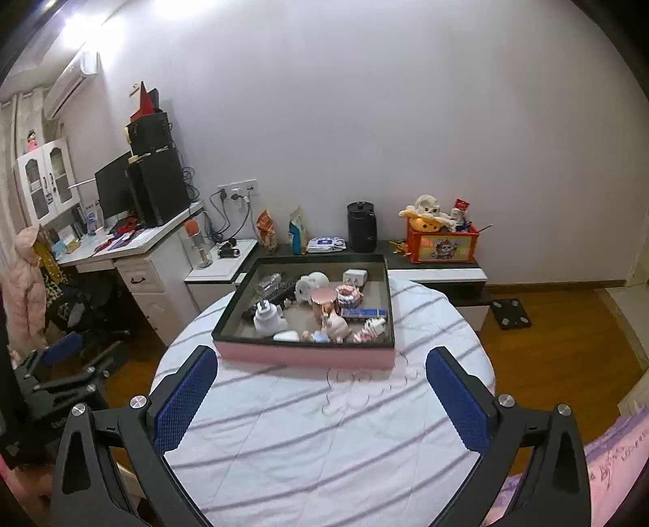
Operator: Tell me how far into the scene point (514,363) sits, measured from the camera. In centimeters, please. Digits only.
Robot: 93.3
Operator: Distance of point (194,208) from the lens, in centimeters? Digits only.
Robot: 123.5
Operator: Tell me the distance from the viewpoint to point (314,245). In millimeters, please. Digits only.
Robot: 1275
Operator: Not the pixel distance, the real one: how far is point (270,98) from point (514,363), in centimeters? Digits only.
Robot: 178.0
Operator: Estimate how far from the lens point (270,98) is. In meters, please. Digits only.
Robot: 0.948
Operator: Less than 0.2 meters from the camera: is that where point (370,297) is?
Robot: no
